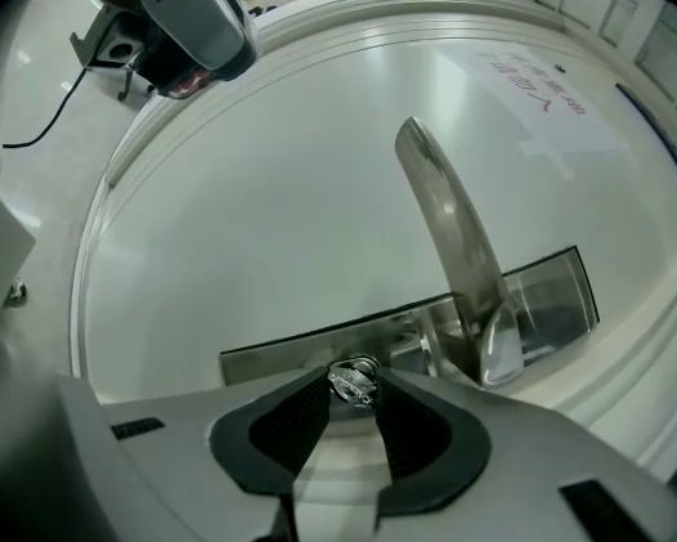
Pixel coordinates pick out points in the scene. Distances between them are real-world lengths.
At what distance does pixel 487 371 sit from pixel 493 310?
25 millimetres

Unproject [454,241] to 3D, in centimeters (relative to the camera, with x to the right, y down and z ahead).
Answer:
(5.0, -1.3, 7.5)

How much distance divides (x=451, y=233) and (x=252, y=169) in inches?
9.17

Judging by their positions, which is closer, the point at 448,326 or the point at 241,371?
the point at 448,326

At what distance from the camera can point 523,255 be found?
0.380ft

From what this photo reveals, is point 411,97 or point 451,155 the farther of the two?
point 411,97

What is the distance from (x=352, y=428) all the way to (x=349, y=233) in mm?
152

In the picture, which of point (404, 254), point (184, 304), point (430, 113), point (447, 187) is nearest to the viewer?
point (447, 187)

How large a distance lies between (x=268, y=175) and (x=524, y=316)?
27.4 cm

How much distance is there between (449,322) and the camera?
0.116 metres

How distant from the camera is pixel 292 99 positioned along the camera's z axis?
0.232 meters

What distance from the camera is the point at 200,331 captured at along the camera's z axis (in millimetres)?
184

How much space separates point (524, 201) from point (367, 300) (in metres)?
0.164

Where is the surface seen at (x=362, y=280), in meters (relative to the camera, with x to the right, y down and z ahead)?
(0.018, 0.007, 0.149)

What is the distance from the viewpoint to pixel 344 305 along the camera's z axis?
0.487 feet

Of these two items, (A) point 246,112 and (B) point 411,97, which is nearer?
(B) point 411,97

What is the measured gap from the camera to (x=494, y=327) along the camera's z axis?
6.0cm

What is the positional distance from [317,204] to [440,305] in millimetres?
136

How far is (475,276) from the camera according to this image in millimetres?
68

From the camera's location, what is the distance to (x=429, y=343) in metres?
0.116

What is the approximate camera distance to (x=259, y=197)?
0.199 meters

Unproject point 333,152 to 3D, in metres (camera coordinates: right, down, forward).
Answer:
(-0.006, -0.124, 0.186)

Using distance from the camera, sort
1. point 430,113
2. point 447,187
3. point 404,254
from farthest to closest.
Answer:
point 430,113
point 404,254
point 447,187
